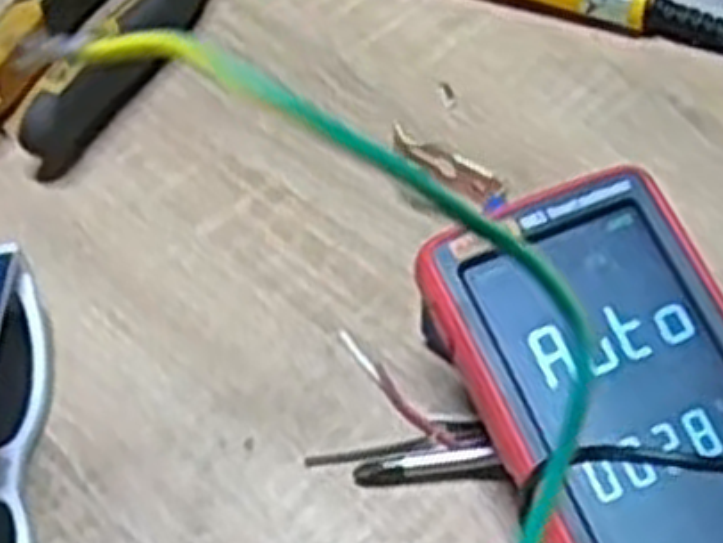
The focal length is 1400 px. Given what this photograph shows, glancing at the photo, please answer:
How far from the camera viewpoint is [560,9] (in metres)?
0.54

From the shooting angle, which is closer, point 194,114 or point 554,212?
point 554,212

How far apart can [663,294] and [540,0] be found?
18.8 cm

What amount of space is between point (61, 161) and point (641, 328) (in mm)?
230

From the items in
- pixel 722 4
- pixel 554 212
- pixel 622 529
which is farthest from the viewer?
pixel 722 4

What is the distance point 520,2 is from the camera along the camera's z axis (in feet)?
1.79

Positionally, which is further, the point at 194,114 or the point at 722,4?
the point at 722,4

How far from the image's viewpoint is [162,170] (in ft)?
1.66

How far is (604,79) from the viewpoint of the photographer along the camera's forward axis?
0.52 meters

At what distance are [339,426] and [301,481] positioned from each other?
2.1 cm

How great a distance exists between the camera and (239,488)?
1.367ft

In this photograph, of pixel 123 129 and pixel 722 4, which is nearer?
pixel 123 129

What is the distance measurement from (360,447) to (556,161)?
0.13 meters

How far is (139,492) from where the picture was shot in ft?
1.38

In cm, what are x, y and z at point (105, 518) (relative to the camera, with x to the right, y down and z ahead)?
(-7.5, 7.2, 41.4)

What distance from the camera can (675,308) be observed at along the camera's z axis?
385mm

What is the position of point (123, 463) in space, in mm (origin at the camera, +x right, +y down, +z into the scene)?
(-72, 58, 426)

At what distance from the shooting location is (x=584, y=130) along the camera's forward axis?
19.43 inches

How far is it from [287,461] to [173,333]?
2.53 inches

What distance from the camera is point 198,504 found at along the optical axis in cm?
41.4

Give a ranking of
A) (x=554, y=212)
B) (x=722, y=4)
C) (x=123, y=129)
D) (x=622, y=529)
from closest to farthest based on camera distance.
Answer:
(x=622, y=529)
(x=554, y=212)
(x=123, y=129)
(x=722, y=4)

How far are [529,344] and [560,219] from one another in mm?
40

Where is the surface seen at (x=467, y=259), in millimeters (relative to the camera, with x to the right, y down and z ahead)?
(30, -4, 390)
